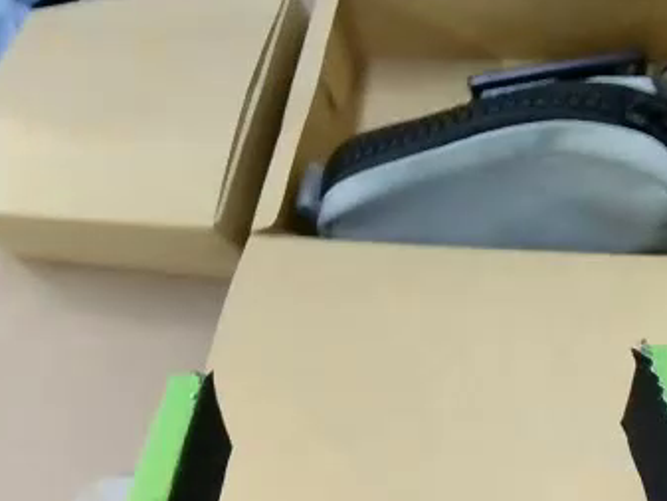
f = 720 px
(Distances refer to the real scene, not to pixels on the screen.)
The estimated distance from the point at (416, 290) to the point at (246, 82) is 0.177 m.
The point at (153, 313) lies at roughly 0.485 m from the camera.
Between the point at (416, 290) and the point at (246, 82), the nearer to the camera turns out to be the point at (416, 290).
